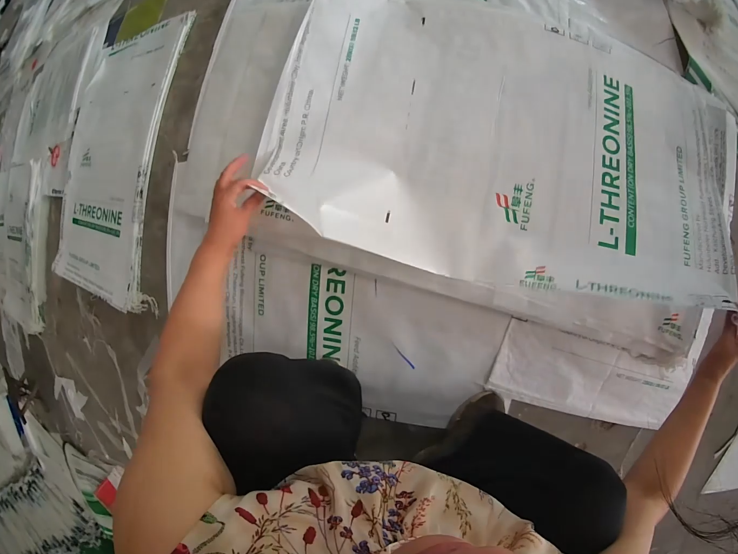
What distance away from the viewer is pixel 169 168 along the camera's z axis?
717mm

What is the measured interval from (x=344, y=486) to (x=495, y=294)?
0.41 m

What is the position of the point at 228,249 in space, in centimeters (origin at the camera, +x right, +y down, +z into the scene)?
(-20.9, -4.1, 46.7)

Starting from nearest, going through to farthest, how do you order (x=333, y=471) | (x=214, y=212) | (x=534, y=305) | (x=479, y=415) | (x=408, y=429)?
(x=333, y=471)
(x=214, y=212)
(x=534, y=305)
(x=479, y=415)
(x=408, y=429)

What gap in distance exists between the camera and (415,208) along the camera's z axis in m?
0.56

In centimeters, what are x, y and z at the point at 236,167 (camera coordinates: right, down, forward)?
(-21.5, -17.9, 49.1)

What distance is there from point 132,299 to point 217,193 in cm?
52.9

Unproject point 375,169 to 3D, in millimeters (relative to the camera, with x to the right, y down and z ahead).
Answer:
(11, -188, 564)

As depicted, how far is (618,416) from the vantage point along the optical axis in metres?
0.56

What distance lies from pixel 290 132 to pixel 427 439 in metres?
0.68

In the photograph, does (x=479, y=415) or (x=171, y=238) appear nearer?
(x=479, y=415)

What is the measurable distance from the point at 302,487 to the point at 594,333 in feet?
1.89

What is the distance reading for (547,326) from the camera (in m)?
0.57

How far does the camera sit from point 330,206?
0.54 meters

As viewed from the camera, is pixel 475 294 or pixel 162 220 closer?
pixel 475 294

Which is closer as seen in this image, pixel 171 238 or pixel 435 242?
pixel 435 242

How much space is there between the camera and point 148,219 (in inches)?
29.42

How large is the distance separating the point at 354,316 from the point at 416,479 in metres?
0.41

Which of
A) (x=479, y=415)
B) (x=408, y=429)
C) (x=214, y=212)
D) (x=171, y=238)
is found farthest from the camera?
(x=171, y=238)

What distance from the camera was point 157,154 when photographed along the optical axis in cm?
72.4

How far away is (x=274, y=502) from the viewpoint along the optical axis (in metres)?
0.21

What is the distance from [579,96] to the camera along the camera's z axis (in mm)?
463

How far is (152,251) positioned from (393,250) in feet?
2.13
